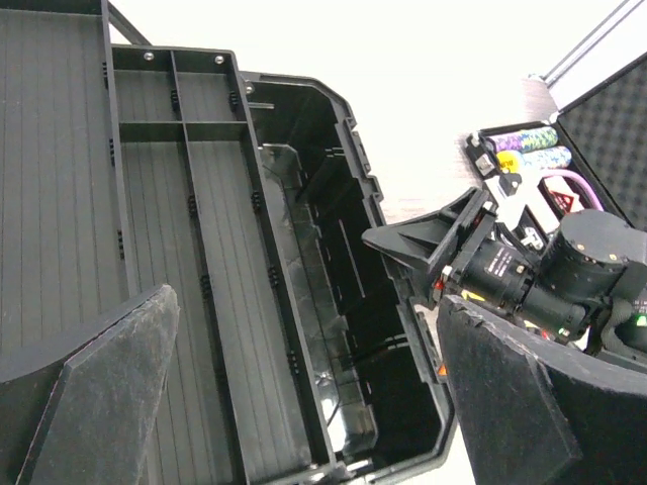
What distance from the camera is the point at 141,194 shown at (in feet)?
1.112

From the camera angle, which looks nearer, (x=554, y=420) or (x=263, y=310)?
(x=554, y=420)

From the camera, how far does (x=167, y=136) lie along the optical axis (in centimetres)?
36.4

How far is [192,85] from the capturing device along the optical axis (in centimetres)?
40.7

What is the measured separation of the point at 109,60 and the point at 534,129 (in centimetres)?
69.7

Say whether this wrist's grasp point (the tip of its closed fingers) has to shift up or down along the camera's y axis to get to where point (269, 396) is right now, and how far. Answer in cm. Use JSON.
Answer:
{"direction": "down", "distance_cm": 9.0}

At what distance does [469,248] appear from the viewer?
0.395 meters

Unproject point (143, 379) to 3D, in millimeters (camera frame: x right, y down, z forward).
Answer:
(-48, 37, 115)

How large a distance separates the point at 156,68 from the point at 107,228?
202mm

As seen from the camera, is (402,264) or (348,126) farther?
(348,126)

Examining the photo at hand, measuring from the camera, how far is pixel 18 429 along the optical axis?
0.066 meters

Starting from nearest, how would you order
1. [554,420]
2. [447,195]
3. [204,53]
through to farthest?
1. [554,420]
2. [204,53]
3. [447,195]

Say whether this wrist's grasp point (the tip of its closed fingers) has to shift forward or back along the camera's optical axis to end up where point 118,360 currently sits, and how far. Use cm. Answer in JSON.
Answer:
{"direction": "back", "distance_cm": 4.9}

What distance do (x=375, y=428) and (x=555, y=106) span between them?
80.8 centimetres

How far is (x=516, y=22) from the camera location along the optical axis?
0.826m

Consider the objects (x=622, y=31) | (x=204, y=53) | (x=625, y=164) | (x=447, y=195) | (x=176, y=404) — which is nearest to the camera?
(x=176, y=404)

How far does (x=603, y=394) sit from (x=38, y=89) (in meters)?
0.356

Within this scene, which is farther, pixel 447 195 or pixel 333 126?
pixel 447 195

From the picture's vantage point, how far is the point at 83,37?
326 millimetres

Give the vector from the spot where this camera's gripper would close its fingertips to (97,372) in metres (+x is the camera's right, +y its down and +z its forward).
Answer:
(-0.041, 0.009, -0.059)

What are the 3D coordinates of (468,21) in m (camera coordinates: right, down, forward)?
(0.265, -0.404, 0.798)

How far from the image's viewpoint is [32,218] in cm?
25.5

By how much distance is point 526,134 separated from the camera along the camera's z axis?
74.9 centimetres

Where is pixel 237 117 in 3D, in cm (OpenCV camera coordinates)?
(-8.0, -11.5, 40.1)

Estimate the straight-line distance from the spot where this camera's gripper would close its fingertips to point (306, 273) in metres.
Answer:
0.364

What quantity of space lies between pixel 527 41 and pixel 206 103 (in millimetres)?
757

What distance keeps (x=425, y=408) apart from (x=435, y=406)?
13 millimetres
